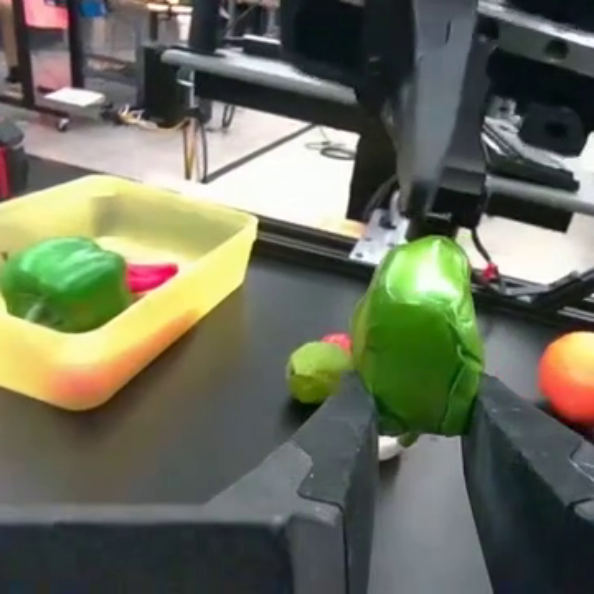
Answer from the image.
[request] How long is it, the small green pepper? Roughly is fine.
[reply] Approx. 0.03 meters
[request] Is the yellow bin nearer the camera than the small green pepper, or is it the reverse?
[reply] The small green pepper
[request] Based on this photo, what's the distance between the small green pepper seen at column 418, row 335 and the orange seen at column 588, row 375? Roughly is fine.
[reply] Approx. 0.36 meters
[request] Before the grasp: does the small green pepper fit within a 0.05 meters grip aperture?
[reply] Yes
